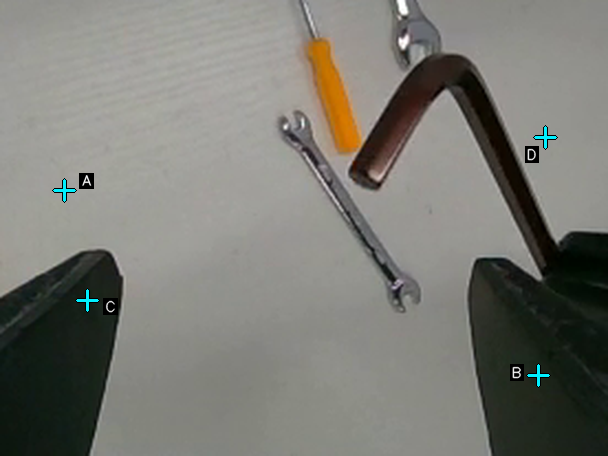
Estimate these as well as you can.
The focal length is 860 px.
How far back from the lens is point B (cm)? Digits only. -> 10.5
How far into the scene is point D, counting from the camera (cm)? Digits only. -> 43.4
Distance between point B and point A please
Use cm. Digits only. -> 25.3
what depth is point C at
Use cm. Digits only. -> 13.6
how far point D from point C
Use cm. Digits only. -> 34.2
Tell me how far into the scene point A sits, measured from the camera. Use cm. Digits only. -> 32.6
